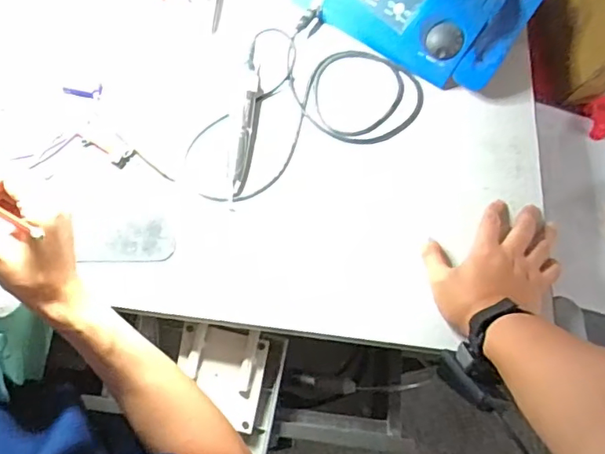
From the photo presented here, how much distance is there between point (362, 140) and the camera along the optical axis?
0.624m

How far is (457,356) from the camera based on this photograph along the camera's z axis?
0.538m

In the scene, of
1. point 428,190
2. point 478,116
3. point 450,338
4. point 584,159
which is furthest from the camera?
point 584,159

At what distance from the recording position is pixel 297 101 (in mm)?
641

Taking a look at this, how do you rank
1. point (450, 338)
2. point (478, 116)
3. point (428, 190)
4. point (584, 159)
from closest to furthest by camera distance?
point (450, 338) < point (428, 190) < point (478, 116) < point (584, 159)

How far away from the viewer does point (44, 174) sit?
0.545 meters

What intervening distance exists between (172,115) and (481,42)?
38.8cm

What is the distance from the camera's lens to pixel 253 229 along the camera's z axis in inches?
22.84

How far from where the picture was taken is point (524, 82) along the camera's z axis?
720mm

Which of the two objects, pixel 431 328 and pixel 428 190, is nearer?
pixel 431 328

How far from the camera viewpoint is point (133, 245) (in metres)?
0.542

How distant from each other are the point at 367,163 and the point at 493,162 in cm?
16.3

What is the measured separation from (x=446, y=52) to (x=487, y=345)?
14.06 inches

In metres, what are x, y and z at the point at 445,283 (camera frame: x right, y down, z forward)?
(0.143, 0.057, 0.560)

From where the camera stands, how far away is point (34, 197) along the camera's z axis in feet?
1.752

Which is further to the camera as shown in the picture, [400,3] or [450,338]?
[400,3]

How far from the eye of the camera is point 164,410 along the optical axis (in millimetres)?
444

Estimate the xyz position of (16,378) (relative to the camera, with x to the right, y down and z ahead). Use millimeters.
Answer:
(-279, 149, 480)

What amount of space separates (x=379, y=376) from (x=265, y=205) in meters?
0.279

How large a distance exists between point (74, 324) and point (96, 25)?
39.5 cm

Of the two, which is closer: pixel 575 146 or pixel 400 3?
pixel 400 3

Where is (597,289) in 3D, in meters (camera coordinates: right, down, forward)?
(0.367, 0.078, 0.717)

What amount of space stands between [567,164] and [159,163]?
23.67 inches
